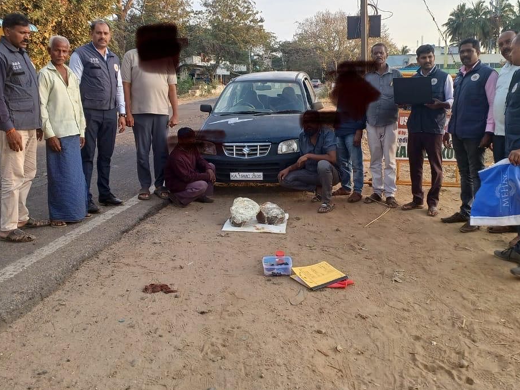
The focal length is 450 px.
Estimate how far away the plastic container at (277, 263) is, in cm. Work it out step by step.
Endpoints: (261, 263), (292, 263)
Real size ≈ 24.8 cm
Size in pixels = 292 - 261 = 31 px
Distance from the camera = focal length × real size / size in pixels = 450 × 24.8 / 31 = 360.0 cm
